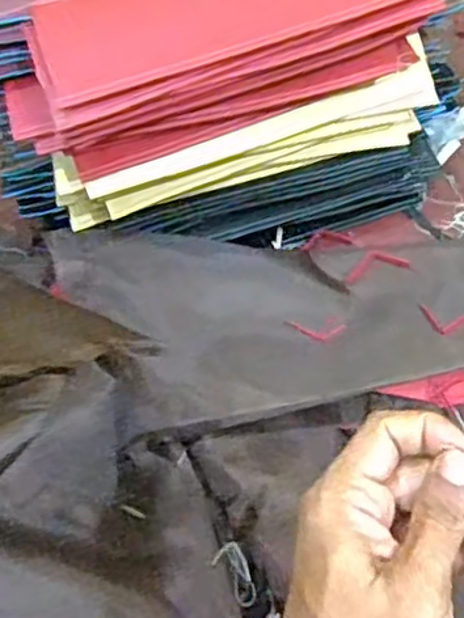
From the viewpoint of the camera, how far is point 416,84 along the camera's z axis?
26.06 inches

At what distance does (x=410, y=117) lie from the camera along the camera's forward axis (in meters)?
0.68

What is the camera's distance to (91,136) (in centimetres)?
63.0

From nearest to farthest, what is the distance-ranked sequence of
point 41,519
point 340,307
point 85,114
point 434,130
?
point 41,519, point 85,114, point 340,307, point 434,130

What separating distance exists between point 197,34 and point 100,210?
0.18 metres

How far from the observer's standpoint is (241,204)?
719 millimetres

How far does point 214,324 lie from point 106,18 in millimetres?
265

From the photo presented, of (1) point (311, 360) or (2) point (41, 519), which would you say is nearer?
(2) point (41, 519)

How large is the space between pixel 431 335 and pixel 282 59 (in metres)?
0.27

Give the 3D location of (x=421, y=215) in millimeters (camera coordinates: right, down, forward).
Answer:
(190, -94, 776)

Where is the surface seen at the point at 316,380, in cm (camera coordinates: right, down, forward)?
(7.1, 5.9, 66.1)

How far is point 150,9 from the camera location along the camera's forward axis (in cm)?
64.1

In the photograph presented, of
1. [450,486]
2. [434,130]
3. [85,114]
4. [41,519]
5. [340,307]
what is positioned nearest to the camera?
[450,486]

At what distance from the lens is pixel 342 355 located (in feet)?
2.21

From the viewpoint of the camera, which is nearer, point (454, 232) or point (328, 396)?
point (328, 396)

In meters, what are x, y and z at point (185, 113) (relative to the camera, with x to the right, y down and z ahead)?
(-0.039, -0.163, 0.652)

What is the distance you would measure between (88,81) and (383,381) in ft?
1.12

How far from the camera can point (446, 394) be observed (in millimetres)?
642

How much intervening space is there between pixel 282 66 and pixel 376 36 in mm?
82

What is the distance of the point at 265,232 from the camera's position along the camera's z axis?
742 mm

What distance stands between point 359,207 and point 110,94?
0.27 m

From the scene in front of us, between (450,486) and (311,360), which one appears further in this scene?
(311,360)

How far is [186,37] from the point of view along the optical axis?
63.7 centimetres
